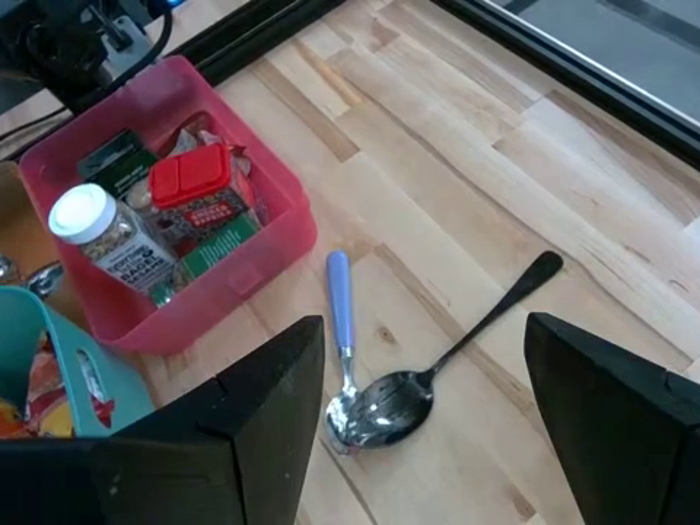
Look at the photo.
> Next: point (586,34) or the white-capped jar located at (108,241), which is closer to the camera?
the white-capped jar located at (108,241)
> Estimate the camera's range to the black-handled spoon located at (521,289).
around 35.5 cm
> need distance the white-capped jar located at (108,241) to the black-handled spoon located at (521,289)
around 31.3 cm
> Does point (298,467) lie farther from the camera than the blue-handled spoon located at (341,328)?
no
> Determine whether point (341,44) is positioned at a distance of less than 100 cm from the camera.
yes
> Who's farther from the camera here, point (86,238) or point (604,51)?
point (604,51)
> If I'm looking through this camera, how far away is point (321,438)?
around 34.7 cm
